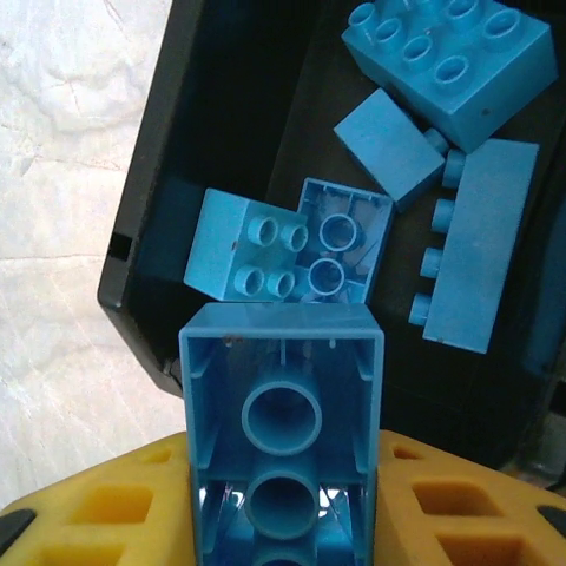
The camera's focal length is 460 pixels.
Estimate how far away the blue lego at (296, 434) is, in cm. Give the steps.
Actual span ≈ 3.0 cm
Edge pixels: (189, 434), (376, 434)
Span in the image = 376 - 189 = 187 px
Distance from the camera = focal length * actual span / span in the image = 460 * 3.0 / 187 = 7.4 cm
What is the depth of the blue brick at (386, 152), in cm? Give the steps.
Actual span ≈ 2.0 cm
Edge pixels: (366, 170), (416, 127)
Span in the image = sqrt((416 - 366)^2 + (170 - 127)^2) = 66 px
Distance from the camera = focal length * actual span / span in the image = 460 * 2.0 / 66 = 13.9 cm
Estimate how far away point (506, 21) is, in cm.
12.4
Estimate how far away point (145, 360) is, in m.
0.154
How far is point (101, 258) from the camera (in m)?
0.221
